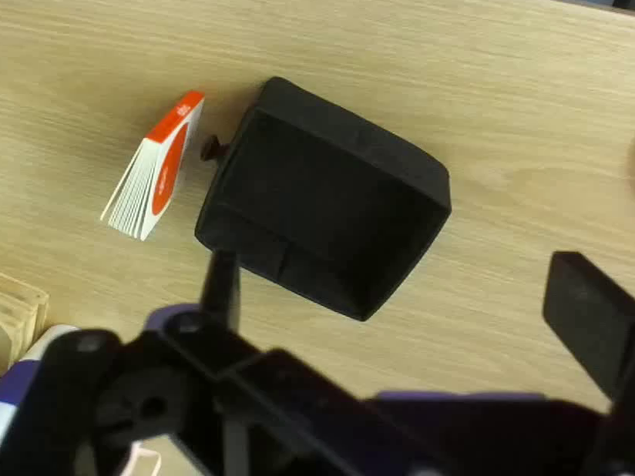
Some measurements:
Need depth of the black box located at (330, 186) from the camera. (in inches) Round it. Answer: 19
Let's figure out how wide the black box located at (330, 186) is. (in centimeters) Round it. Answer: 19
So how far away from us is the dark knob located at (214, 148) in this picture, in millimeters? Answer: 452
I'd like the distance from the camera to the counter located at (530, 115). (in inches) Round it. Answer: 17
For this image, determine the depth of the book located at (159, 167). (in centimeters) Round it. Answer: 42
